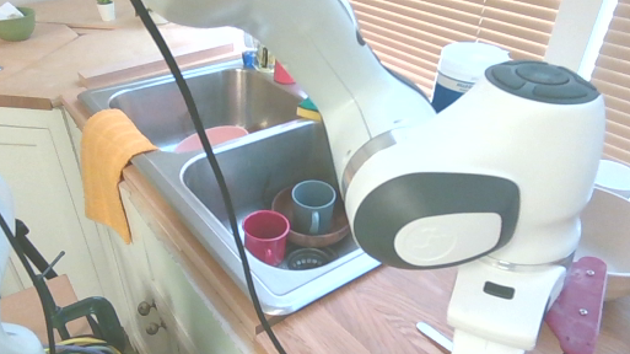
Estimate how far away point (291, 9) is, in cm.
32.4
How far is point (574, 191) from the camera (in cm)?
31.5
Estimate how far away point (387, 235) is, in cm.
32.1
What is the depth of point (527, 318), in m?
0.34
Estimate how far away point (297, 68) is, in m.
0.37
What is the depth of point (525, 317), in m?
0.35
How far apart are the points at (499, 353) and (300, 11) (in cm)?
28.6
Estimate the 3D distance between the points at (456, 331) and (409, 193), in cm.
13.9
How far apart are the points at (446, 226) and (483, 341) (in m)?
0.11
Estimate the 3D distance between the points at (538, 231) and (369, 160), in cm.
12.9
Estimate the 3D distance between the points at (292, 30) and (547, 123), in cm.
17.8
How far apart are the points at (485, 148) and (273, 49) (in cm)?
16.7
